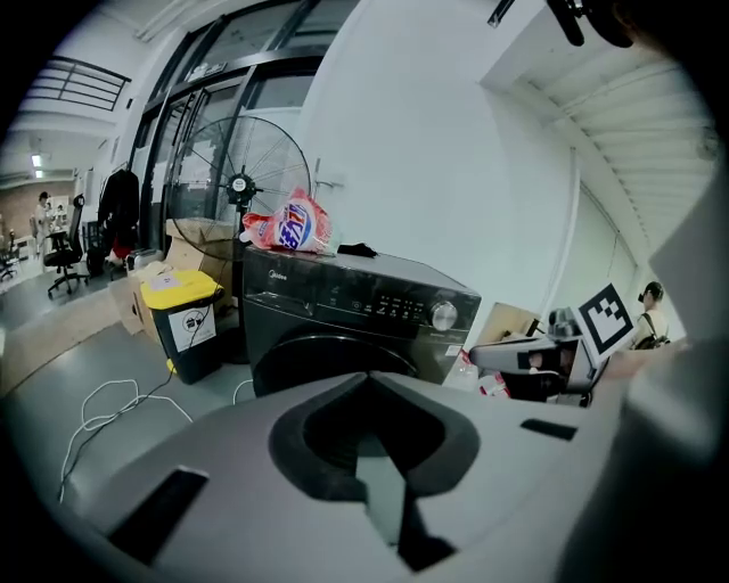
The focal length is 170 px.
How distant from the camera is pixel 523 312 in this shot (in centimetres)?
116.4

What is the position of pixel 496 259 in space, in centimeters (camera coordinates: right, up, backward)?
(95.2, 23.7, -105.9)

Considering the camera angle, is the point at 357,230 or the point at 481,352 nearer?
the point at 481,352

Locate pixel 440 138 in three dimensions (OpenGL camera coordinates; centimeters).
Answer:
(48.5, 98.7, -83.2)

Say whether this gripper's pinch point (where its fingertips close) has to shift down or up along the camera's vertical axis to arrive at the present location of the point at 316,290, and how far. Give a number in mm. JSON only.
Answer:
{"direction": "up", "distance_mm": 55}

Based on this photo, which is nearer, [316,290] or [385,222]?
[316,290]

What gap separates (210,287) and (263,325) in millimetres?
629

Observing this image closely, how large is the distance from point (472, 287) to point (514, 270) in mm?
408

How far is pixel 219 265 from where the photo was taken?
3.737 ft

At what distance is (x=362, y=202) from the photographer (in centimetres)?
99.0

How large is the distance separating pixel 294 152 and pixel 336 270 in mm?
1095

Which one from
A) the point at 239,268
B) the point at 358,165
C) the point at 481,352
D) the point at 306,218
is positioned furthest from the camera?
the point at 239,268

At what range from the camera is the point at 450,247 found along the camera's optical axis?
3.443 feet

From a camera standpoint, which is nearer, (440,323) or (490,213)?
(440,323)

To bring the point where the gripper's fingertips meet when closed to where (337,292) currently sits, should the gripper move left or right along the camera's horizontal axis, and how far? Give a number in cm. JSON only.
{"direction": "left", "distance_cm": 6.6}

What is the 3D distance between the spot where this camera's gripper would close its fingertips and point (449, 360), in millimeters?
413

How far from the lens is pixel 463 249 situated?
1.051 meters

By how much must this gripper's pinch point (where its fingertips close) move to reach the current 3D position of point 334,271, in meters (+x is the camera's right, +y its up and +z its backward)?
(-0.071, 0.095, -0.244)

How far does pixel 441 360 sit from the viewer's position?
0.426m

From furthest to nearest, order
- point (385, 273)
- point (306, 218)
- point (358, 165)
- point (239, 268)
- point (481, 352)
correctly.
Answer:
point (239, 268)
point (358, 165)
point (306, 218)
point (385, 273)
point (481, 352)

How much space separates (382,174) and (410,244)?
471mm

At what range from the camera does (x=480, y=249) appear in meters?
1.044

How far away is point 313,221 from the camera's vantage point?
410mm

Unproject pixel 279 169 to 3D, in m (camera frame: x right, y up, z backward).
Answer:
(-0.665, 0.960, -1.095)

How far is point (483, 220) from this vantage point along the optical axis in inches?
38.65

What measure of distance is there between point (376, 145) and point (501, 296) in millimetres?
1409

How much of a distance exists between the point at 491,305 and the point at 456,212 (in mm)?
767
